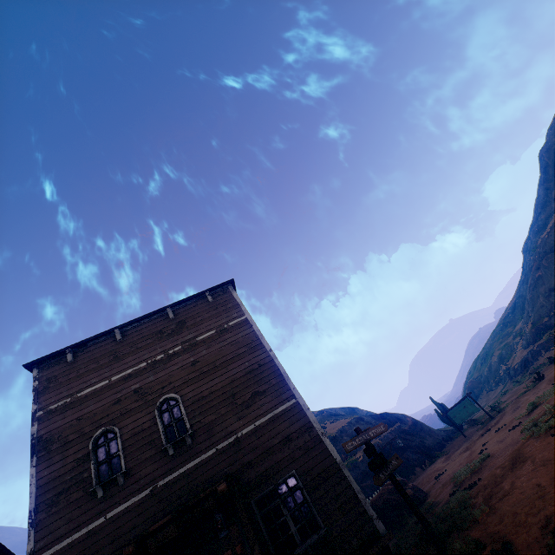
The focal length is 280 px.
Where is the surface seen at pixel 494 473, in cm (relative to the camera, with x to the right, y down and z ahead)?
(738, 667, 943)

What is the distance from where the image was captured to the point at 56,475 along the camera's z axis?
8.12 meters

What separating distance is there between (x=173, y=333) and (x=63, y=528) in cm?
610

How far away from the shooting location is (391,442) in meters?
20.7

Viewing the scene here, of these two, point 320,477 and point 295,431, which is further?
point 295,431

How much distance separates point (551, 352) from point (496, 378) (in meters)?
16.9

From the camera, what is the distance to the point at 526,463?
840 cm

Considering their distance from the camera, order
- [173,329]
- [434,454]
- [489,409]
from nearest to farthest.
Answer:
[173,329] → [434,454] → [489,409]

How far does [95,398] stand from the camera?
9641mm

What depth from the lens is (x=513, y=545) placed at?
5227 mm

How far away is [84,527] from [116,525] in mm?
843

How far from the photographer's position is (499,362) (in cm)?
4375

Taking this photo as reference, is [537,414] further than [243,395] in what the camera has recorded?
Yes

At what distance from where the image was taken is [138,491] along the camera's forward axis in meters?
7.83

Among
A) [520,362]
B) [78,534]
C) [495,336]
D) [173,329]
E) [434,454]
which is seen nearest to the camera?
[78,534]

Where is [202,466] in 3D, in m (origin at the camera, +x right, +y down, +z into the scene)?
(-2.22, 5.58, 8.21)

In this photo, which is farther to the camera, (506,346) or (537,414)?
(506,346)

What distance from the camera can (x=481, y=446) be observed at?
589 inches

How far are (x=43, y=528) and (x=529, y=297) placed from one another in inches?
2040

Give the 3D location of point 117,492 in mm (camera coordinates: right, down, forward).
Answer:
(-4507, 6046, 7816)

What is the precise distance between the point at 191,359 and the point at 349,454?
2379 cm

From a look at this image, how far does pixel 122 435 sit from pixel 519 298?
212 ft

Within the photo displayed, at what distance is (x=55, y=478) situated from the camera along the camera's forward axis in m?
8.08
